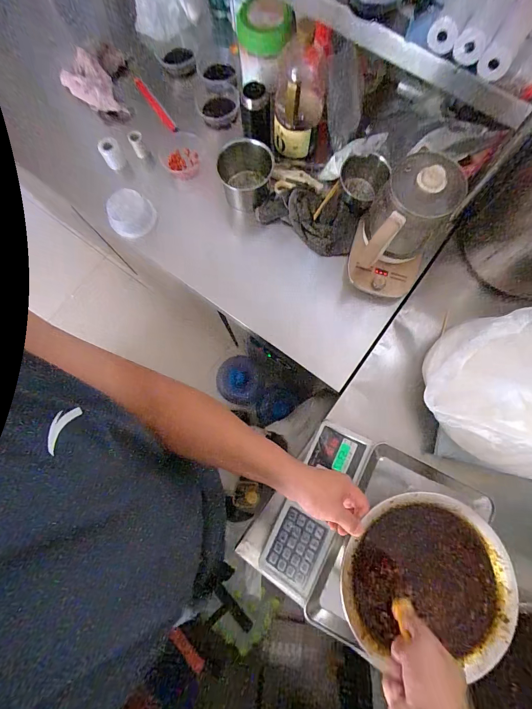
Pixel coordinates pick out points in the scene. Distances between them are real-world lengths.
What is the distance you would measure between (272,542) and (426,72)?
959 mm

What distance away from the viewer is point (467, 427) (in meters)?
0.516

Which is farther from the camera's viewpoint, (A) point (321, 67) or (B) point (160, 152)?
(B) point (160, 152)

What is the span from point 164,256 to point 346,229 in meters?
0.585

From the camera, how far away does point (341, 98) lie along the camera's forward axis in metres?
0.824

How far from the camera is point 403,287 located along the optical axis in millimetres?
760

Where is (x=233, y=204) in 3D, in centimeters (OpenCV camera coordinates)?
(-8.1, -36.9, 79.3)

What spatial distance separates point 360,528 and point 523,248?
0.656 meters

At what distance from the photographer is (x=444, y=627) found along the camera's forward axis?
0.449 m

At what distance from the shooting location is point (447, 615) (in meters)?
0.455

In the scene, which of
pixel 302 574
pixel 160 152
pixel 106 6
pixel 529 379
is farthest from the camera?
pixel 106 6

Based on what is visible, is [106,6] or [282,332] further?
[106,6]

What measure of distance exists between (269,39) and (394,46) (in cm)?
30.7

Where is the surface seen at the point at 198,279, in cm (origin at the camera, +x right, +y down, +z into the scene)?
(-22.5, -25.0, 107.4)

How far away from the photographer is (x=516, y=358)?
0.559m

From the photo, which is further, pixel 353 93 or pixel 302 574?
pixel 353 93

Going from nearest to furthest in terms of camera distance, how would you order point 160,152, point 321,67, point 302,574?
point 302,574, point 321,67, point 160,152

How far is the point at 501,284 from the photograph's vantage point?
77.5 cm

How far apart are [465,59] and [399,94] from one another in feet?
0.944

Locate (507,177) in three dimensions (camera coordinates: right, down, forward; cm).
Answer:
(49.4, -36.1, 65.7)

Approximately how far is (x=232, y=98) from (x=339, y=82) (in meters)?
0.288

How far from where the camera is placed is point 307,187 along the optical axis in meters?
0.823

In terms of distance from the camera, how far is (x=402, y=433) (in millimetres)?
744
